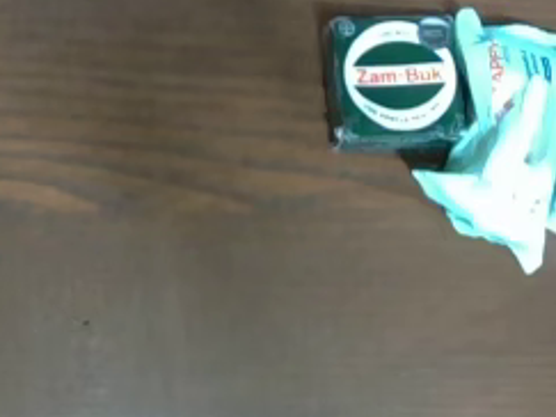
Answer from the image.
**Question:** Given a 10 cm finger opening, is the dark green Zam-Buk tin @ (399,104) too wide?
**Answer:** no

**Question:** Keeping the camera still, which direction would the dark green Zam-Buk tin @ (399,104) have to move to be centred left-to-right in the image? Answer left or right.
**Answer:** left

